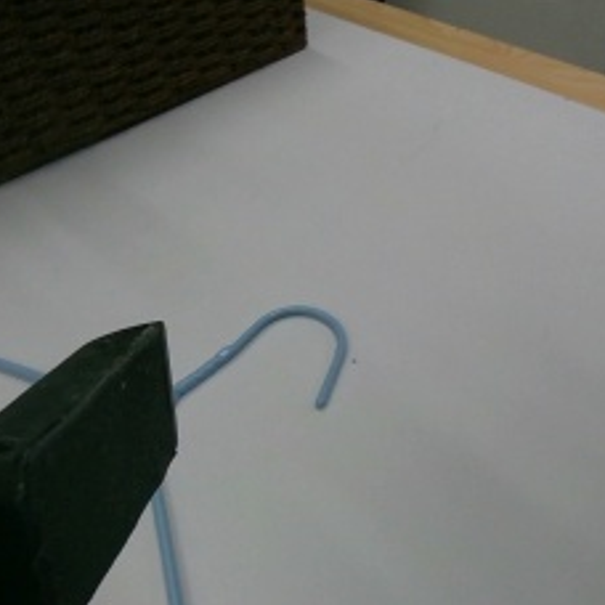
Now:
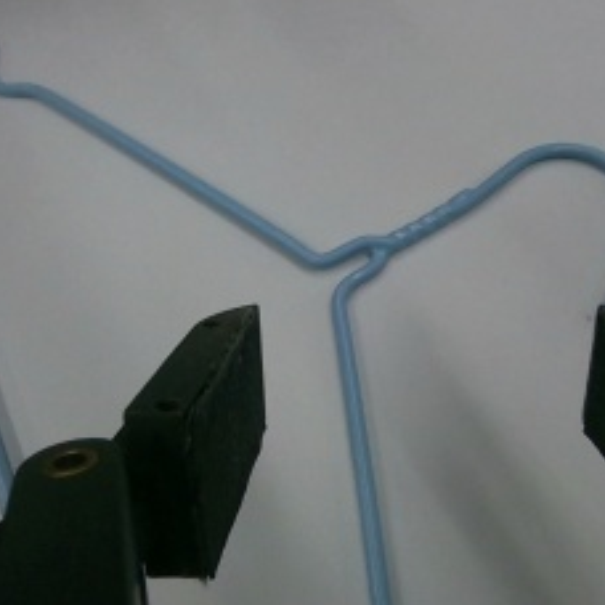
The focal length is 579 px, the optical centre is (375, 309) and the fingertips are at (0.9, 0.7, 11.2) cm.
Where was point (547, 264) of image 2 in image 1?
[281, 382]
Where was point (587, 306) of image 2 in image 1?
[309, 404]
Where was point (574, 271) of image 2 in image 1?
[300, 384]
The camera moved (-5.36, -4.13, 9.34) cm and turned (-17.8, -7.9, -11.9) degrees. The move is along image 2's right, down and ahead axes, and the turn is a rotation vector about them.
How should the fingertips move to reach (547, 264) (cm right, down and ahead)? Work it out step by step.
Match in image 1: (281, 382)
Lens distortion: small
Corrected for the turn = (281, 382) rotated by (17.8, 7.9, 11.9) degrees = (367, 189)
Parallax in x = 367 - 547 = -180 px
Pixels from centre = 367 - 375 = -8 px
Depth = (focal length * move right - pixels from centre * move ahead) / parallax = (579 * (-5.36) - (-8) * 9.34) / (-180) = (-3103.44 - (-74.72)) / (-180) = -3028.72 / (-180) = 16.8 cm
Right of the camera = (x - centre x) * depth / focal length = (547 - 375) * 16.8 / 579 = 5.0 cm
Down from the camera = (y - centre y) * depth / focal length = (264 - 309) * 16.8 / 579 = -1.3 cm
Offset = (right, down, depth) - fingertips = (5.0, -1.3, 16.8) - (0.9, 0.7, 11.2) = (4.1, -2.0, 5.6) cm
Is that point where the fingertips would close? no
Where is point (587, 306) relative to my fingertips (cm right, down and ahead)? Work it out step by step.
Match in image 1: (309, 404)
Lens distortion: small
Corrected for the turn = (309, 404) rotated by (17.8, 7.9, 11.9) degrees = (390, 216)
Parallax in x = 390 - 587 = -197 px
Pixels from centre = 390 - 375 = 15 px
Depth = (focal length * move right - pixels from centre * move ahead) / parallax = (579 * (-5.36) - 15 * 9.34) / (-197) = (-3103.44 - 140.1) / (-197) = -3243.54 / (-197) = 16.5 cm
Right of the camera = (x - centre x) * depth / focal length = (587 - 375) * 16.5 / 579 = 6.0 cm
Down from the camera = (y - centre y) * depth / focal length = (306 - 309) * 16.5 / 579 = -0.1 cm
Offset = (right, down, depth) - fingertips = (6.0, -0.1, 16.5) - (0.9, 0.7, 11.2) = (5.1, -0.8, 5.3) cm
Is that point where the fingertips would close? no
